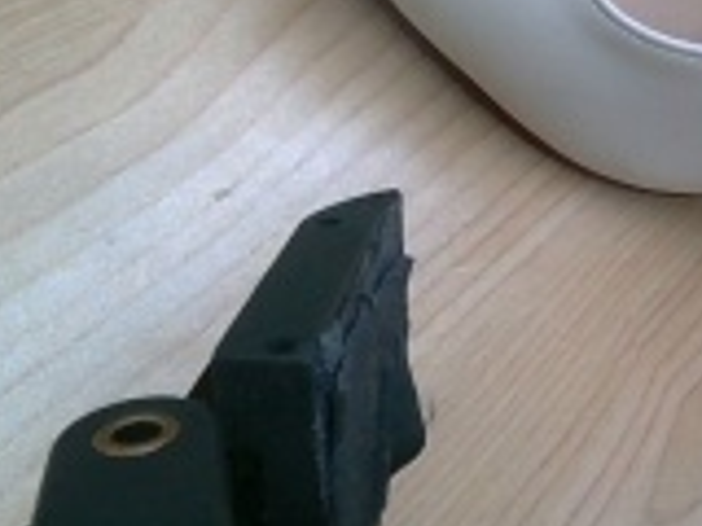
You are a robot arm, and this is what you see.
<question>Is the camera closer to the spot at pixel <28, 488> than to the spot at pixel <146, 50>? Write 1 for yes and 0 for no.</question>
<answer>1</answer>
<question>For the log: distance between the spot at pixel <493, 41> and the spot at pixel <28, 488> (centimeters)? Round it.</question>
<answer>10 cm.</answer>
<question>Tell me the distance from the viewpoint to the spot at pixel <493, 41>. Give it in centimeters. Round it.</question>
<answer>17 cm.</answer>
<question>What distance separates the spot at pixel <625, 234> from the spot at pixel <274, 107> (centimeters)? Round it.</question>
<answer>7 cm.</answer>
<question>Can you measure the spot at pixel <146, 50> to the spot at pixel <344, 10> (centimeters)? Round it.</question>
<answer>4 cm.</answer>
